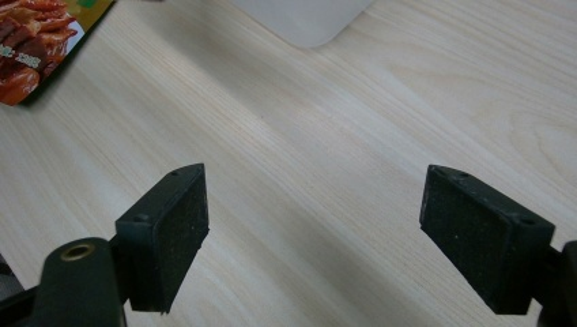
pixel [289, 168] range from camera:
0.172 m
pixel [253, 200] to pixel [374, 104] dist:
0.093 m
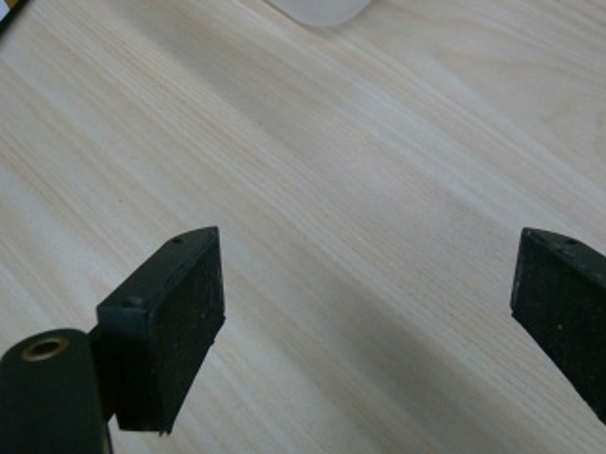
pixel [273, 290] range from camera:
0.164 m
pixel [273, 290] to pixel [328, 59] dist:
0.111 m
